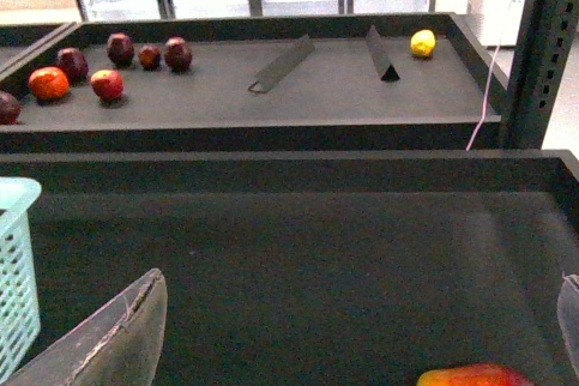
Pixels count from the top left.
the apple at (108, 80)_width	72 mm
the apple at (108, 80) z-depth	1146 mm
